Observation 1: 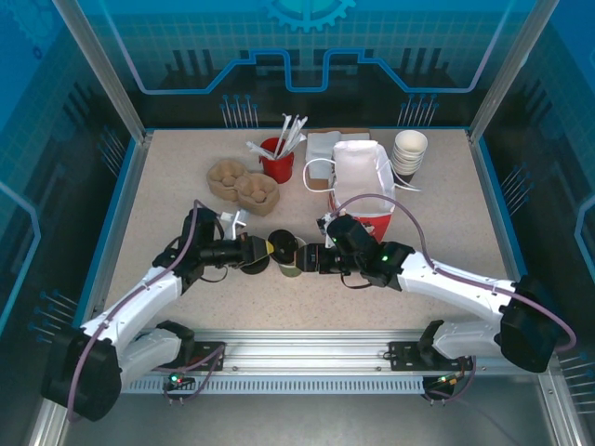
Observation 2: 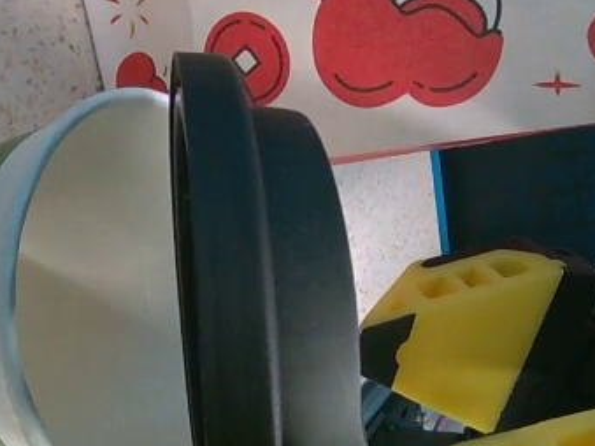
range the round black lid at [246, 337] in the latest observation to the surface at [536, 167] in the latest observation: 71.7cm.
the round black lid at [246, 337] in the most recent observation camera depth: 7.7cm.
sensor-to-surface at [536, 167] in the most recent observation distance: 74.4cm.
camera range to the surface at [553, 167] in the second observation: 73.6cm.
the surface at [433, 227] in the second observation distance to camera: 71.3cm.
